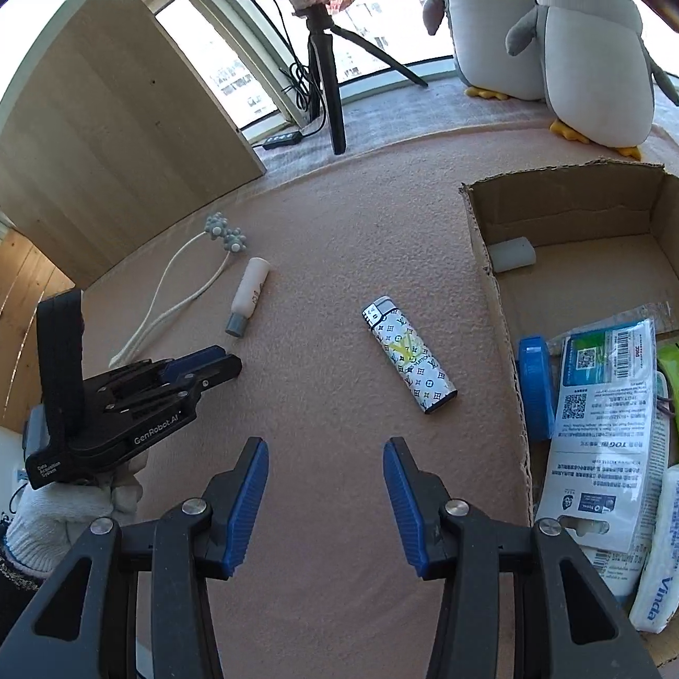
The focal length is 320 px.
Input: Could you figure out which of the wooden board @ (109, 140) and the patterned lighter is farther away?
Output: wooden board
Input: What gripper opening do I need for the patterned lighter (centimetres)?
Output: 2.2
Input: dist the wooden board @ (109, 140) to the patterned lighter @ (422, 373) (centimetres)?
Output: 51.2
